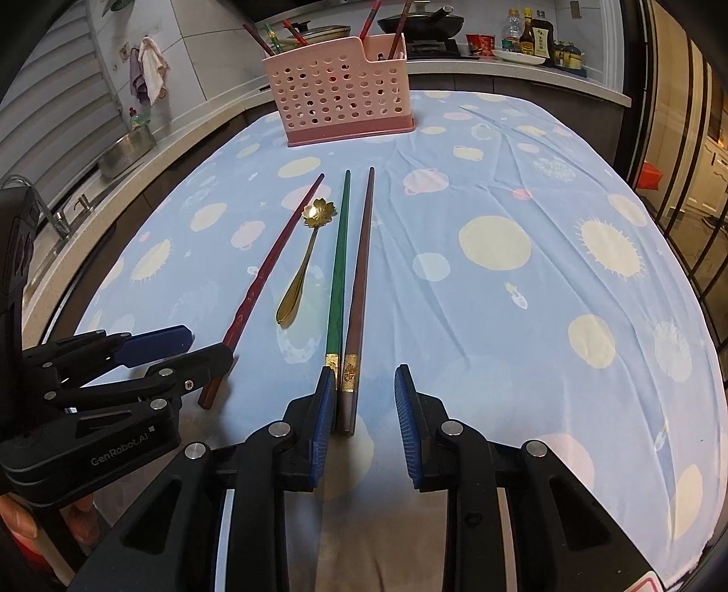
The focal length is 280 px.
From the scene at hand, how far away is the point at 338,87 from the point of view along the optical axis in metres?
0.277

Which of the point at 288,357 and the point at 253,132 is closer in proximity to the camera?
the point at 288,357

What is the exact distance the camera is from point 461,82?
592 mm

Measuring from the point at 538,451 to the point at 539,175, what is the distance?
10.36 inches

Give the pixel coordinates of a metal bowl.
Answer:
(128, 148)

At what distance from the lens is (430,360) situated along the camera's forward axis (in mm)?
134

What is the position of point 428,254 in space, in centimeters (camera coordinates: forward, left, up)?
(17.7, -4.0, 3.4)

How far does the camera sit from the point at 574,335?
0.124 m

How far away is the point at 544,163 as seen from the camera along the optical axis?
233mm

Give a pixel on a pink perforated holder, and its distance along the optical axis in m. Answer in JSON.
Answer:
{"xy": [341, 91], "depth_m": 0.282}

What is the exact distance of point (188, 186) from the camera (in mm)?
367

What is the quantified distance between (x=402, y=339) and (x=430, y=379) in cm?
2.6

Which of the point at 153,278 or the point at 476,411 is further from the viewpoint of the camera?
the point at 153,278

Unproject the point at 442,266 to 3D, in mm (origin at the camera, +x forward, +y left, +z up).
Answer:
(169, -47, 25)

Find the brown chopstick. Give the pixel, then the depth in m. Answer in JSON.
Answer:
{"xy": [360, 292], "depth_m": 0.167}

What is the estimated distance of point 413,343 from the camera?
0.466ft

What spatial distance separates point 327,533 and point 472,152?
341 millimetres

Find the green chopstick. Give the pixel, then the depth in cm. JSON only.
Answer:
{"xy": [339, 273], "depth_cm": 17.8}

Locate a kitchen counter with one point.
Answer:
[523,75]

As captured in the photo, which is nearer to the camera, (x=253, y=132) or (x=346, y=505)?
(x=346, y=505)

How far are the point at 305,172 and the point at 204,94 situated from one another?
0.866 m

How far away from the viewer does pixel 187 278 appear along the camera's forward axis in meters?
0.213
